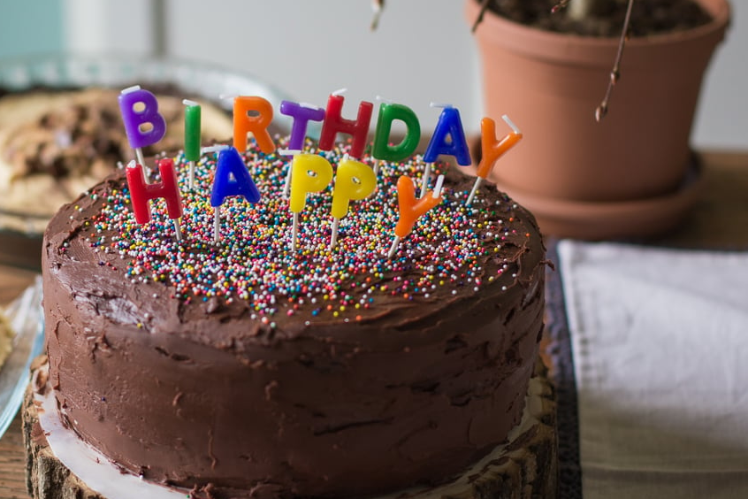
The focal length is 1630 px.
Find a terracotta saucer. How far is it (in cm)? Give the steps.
Position in the image: (614, 211)
Opposite edges: (500, 188), (696, 200)
Size in the image = √((696 - 500)² + (200 - 188)²) = 196 px
Real size ≈ 11.4 cm
Depth = focal length · real size / size in the image = 1630 · 11.4 / 196 = 94.8 cm
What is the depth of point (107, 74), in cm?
110.0
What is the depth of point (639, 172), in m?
0.938
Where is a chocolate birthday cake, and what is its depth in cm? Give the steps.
Position in the image: (294, 333)
Opposite edges: (49, 337), (539, 333)
Size in the image = √((539 - 49)² + (337 - 333)²) = 490 px
Real size ≈ 21.0 cm
Depth = focal length · real size / size in the image = 1630 · 21.0 / 490 = 69.9 cm
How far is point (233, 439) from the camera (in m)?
0.688
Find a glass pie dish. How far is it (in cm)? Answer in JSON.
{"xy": [20, 79], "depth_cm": 110.4}
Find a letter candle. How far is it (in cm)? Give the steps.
Position in the image: (230, 183)
Opposite edges: (219, 241), (235, 150)
Size in the image = √((235 - 219)² + (241 - 150)²) = 92 px
Real size ≈ 4.1 cm
Depth = focal length · real size / size in the image = 1630 · 4.1 / 92 = 72.6 cm
